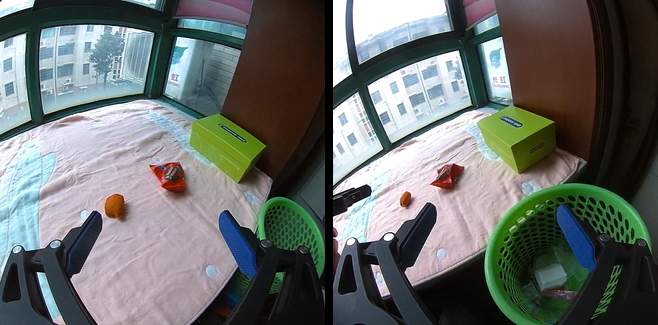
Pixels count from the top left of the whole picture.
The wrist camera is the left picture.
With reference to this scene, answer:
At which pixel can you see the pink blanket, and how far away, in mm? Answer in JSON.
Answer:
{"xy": [134, 250], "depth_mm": 222}

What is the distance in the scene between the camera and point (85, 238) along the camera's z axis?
0.076 meters

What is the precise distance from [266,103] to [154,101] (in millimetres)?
578

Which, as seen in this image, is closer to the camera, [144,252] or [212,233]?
[144,252]

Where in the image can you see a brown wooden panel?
(277, 74)

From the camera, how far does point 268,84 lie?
35.0 cm

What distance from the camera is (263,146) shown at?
1.306 feet

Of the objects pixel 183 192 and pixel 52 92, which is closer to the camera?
pixel 183 192

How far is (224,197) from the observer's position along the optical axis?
347mm

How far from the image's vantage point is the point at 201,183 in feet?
1.223

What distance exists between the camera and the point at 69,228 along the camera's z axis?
8.79 inches

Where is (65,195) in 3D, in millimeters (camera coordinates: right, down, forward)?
(-205, 68, 271)

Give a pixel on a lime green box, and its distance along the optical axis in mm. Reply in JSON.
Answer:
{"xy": [227, 146], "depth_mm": 382}

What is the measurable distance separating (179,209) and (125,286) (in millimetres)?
183

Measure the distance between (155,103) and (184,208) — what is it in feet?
1.920

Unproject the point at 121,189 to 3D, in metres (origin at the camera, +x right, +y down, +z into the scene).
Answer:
(-0.089, 0.058, 0.316)

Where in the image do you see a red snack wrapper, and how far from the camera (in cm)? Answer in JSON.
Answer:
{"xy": [170, 176], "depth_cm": 32.7}

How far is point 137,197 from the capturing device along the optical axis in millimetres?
308

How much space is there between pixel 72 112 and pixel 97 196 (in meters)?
0.461

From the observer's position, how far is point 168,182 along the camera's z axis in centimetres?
31.8

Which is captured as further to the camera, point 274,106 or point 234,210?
point 274,106
